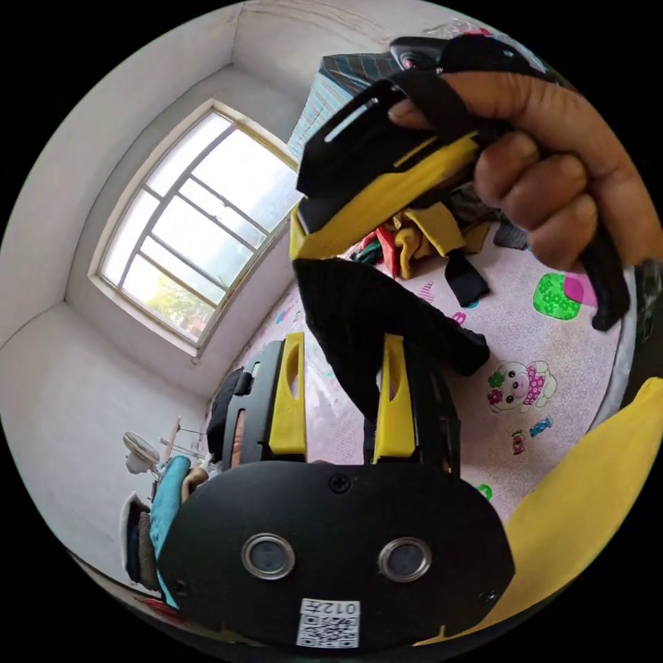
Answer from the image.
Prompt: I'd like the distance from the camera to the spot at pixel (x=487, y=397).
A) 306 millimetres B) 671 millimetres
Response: A

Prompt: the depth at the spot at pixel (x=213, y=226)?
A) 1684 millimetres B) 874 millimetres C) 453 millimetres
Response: A

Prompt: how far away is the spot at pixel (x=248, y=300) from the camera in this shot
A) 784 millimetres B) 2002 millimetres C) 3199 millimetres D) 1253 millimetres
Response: B

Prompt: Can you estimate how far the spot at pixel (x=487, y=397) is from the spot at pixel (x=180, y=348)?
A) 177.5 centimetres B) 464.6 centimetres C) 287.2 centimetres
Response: C

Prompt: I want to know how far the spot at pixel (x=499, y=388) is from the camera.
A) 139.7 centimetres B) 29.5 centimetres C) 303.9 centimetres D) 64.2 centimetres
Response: B

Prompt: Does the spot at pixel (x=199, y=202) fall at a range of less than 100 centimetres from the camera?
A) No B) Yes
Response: A

